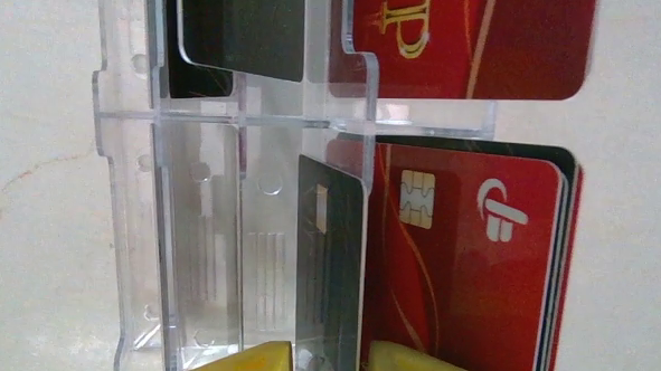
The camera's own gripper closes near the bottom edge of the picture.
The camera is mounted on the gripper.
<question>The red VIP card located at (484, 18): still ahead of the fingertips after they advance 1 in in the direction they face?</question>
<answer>No</answer>
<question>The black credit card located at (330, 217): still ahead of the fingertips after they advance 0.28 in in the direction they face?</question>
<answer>Yes</answer>
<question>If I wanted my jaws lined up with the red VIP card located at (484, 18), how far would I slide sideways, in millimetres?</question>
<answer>Close to 26 mm right.</answer>
